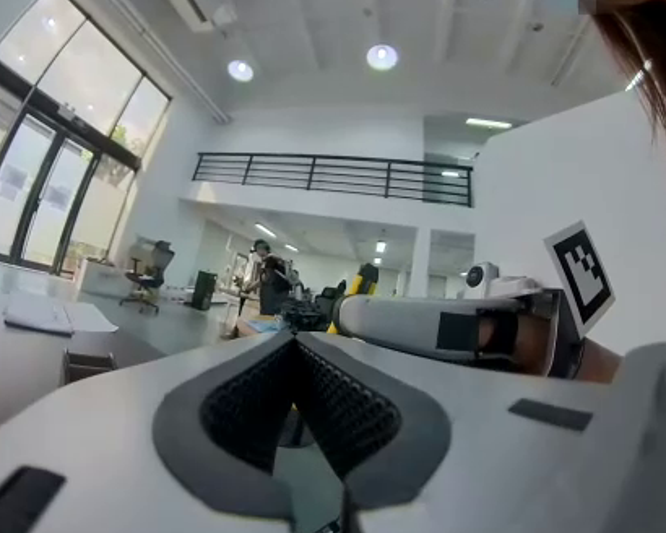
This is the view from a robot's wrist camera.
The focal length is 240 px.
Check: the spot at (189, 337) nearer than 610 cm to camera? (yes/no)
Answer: yes
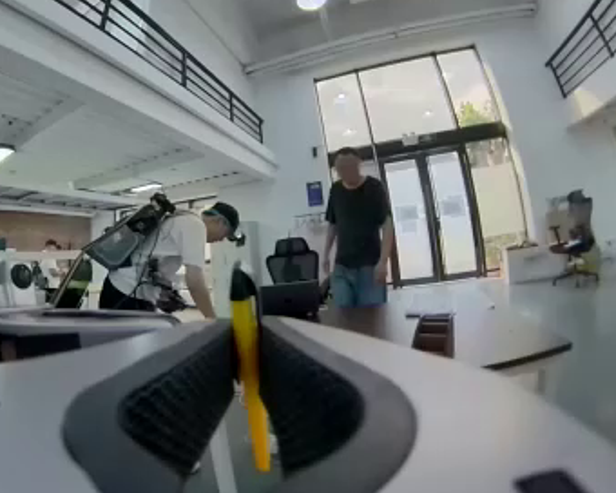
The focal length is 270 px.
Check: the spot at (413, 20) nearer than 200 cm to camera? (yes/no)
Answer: no
